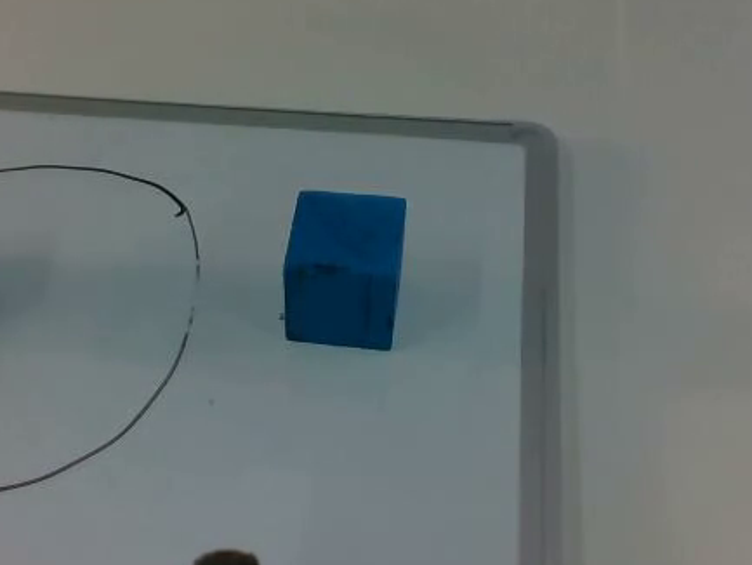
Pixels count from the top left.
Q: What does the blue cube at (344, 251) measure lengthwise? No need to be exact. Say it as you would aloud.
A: sixty-seven millimetres
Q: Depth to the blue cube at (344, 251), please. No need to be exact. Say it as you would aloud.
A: four hundred forty-seven millimetres
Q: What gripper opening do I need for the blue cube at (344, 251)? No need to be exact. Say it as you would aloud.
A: forty-eight millimetres
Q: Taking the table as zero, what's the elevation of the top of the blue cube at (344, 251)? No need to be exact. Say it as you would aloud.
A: fifty-six millimetres
